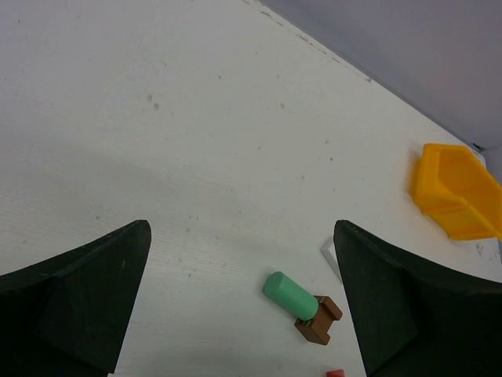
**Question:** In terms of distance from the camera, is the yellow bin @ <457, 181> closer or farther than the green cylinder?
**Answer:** Farther.

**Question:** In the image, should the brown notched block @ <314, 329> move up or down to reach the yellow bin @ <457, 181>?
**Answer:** Up.

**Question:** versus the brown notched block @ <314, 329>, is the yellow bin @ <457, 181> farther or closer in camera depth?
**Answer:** Farther.

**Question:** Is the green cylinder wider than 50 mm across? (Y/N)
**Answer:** N.

